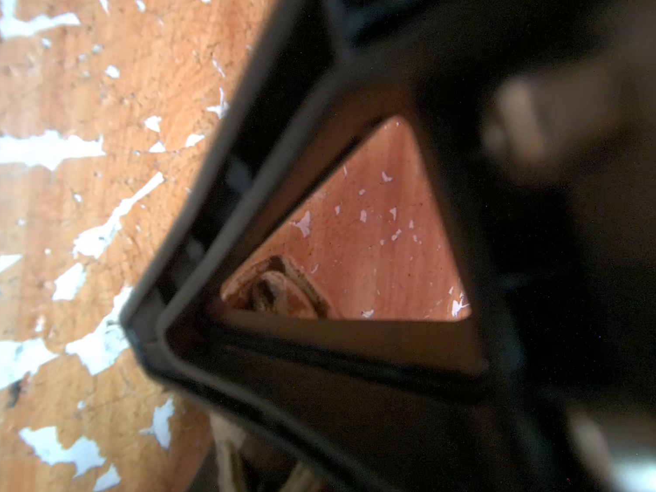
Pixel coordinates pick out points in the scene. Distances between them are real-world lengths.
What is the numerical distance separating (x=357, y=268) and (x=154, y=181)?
0.308ft

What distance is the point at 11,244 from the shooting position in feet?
0.202

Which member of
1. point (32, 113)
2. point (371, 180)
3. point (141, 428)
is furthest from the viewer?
point (371, 180)

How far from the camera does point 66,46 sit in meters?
0.064

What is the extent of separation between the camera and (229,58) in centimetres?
9.2

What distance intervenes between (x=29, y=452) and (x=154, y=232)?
0.199 feet

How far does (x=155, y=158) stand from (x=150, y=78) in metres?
0.021

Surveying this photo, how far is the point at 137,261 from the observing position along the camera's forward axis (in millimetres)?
80

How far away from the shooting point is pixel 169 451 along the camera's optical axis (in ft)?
0.303

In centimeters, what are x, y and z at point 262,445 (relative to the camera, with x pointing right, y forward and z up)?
(-1.6, 7.1, -4.5)

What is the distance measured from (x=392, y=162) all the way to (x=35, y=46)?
0.455 ft

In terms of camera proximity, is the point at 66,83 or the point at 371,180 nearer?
the point at 66,83

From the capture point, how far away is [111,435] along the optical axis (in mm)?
80

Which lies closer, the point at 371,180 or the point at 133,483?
the point at 133,483

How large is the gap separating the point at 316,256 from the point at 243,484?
0.251 ft

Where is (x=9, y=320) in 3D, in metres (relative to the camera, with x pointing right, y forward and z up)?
(-0.078, 0.063, -0.017)

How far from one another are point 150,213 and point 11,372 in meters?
0.049

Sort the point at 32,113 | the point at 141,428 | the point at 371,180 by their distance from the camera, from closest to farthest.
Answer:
the point at 32,113 < the point at 141,428 < the point at 371,180

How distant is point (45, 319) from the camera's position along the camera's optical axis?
0.221 ft

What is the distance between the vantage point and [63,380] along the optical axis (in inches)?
2.81

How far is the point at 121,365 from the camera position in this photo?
0.080m

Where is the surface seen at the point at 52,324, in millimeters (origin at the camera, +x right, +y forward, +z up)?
(-72, 69, -19)
